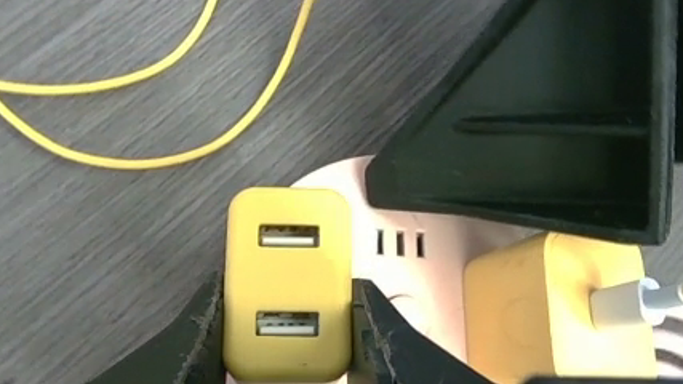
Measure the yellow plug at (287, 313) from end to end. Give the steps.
Real size ≈ 3.9 cm
Opposite edges: (287, 188), (287, 381)
Size in pixels = 381 - 188 = 193 px
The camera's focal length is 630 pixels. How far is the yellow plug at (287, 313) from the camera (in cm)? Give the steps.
Distance = focal length × real size / size in pixels = 630 × 3.9 / 193 = 12.7 cm
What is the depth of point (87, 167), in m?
0.199
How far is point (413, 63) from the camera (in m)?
0.228
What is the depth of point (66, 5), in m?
0.207
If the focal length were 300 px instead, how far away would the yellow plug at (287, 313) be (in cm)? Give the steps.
Distance = focal length × real size / size in pixels = 300 × 3.9 / 193 = 6.1 cm
